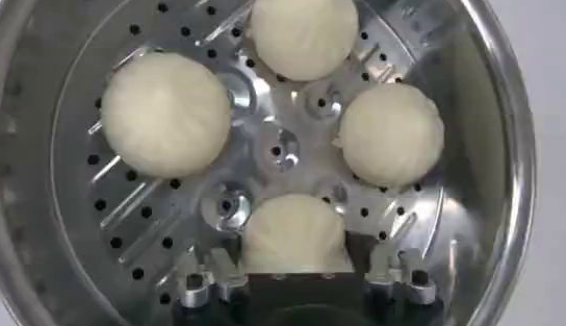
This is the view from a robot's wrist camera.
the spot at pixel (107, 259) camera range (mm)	201
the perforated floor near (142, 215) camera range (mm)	211
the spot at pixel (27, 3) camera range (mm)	144
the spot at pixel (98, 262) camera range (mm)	199
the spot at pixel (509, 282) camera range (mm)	196
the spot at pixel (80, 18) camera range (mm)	194
